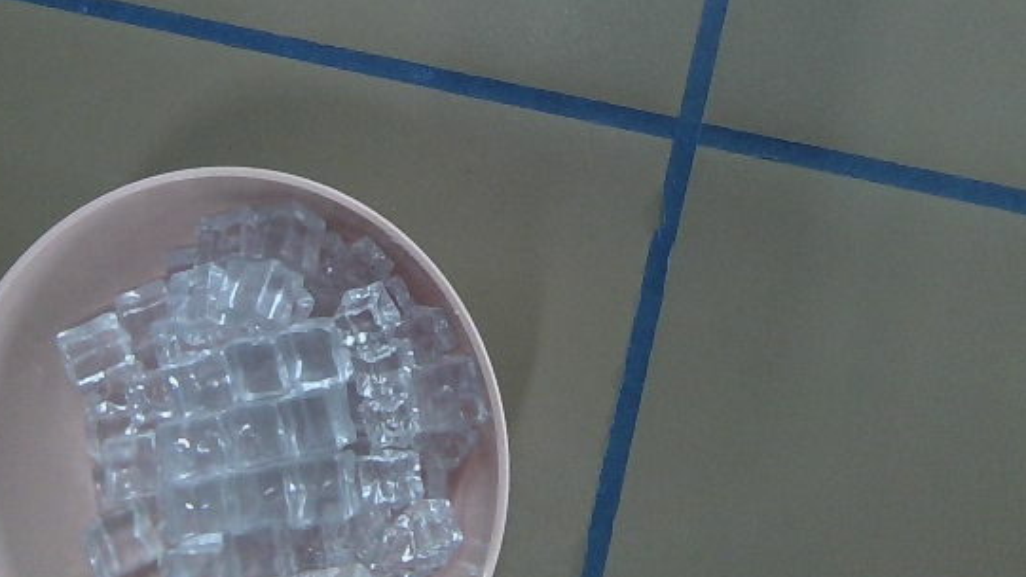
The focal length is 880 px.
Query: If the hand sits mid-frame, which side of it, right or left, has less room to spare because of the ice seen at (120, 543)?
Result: Left
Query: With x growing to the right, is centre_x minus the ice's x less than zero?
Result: No
